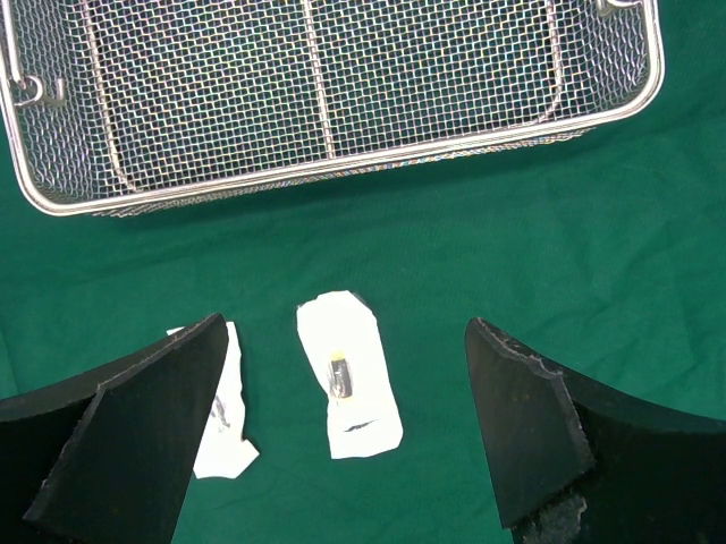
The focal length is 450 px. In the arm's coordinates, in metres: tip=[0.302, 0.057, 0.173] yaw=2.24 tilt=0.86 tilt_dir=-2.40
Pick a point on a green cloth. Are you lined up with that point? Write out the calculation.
Green cloth: at (585, 243)
Going straight down, the gripper lands at: (373, 297)
Gap right in the image ≈ 0.142 m
Gap up in the image ≈ 0.038 m
Image right, in the arm's axes = (cos(yaw), sin(yaw)) = (cos(2.24), sin(2.24)) = (-0.620, 0.784)
Image up, in the arm's axes = (-sin(yaw), cos(yaw)) = (-0.784, -0.620)
Move = gap right × image right + gap up × image up = 0.142 × (-0.620, 0.784) + 0.038 × (-0.784, -0.620) = (-0.118, 0.088) m
Target = tip + move = (0.302, 0.057) + (-0.118, 0.088) = (0.184, 0.145) m
Distance to move = √((-0.118)² + 0.088²) = 0.147 m
Lined up (within 0.02 m)? 0.147 ≥ 0.02, so no
